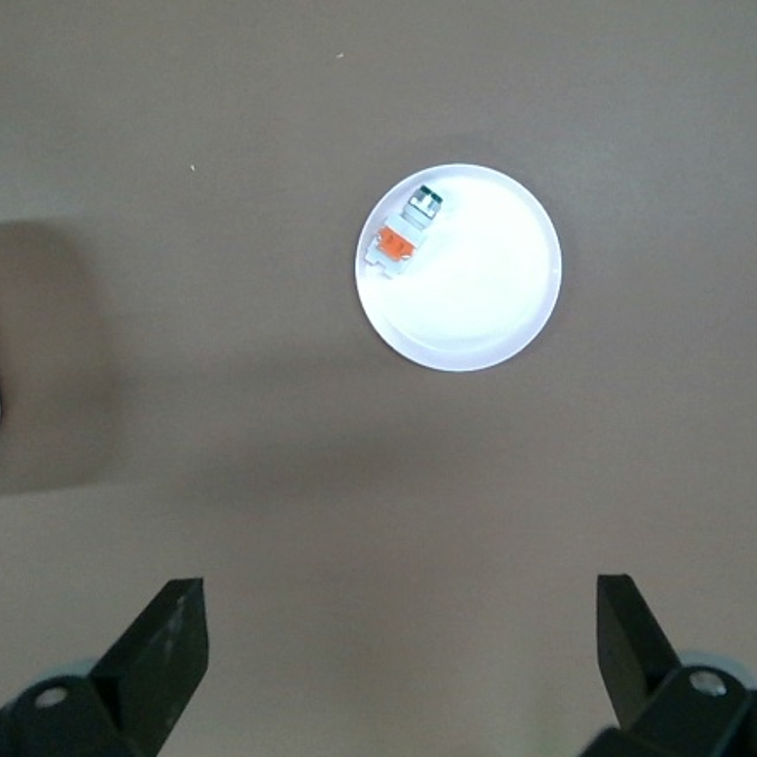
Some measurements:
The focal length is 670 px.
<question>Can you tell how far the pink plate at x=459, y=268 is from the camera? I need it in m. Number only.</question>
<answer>0.607</answer>
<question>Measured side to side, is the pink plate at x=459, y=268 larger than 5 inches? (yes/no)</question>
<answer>Yes</answer>
